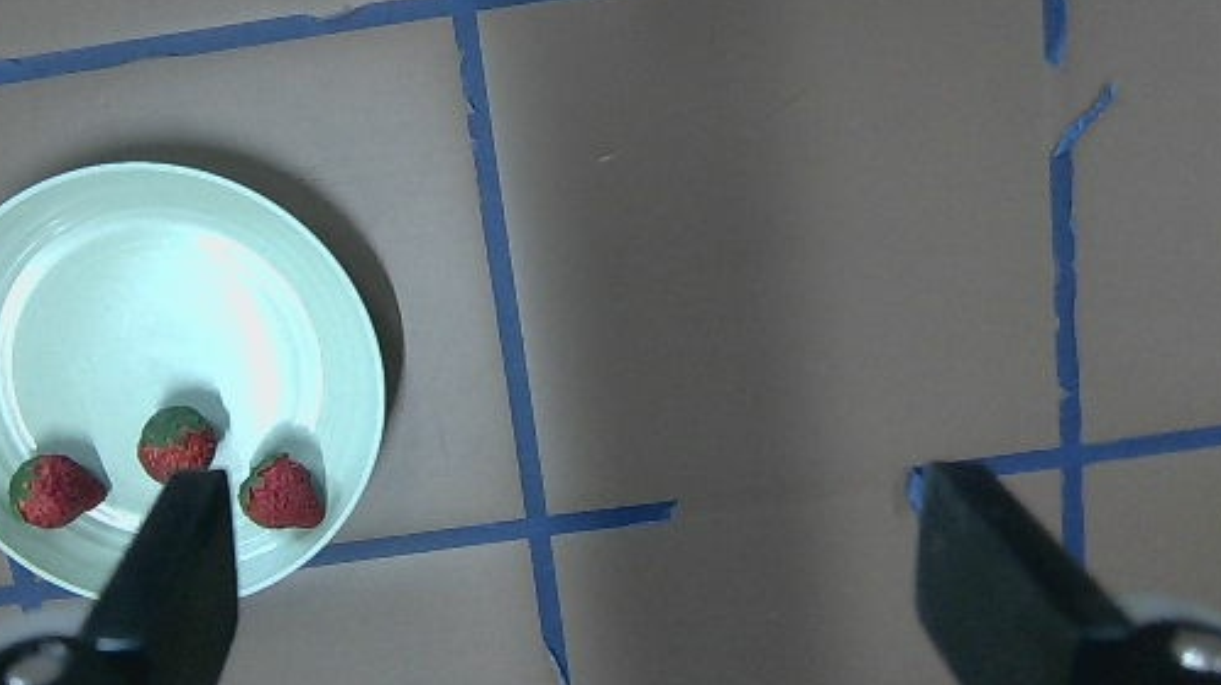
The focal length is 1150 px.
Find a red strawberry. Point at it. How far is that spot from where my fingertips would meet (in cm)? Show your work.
Where the fingertips would meet: pixel (574, 494), depth ≈ 15.9 cm
Red strawberry: pixel (280, 495), depth ≈ 47.8 cm
Ahead = object depth - fingertip depth = 47.8 - 15.9 = 31.9 cm
Right of the fingertips ≈ -10.0 cm
Down from the fingertips ≈ 7.8 cm
Total distance = sqrt(ahead^2 + right^2 + down^2) = sqrt(31.9^2 + (-10.0)^2 + 7.8^2) = 34.3 cm
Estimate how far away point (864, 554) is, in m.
0.514
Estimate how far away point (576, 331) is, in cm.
49.4
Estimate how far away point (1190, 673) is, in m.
0.096
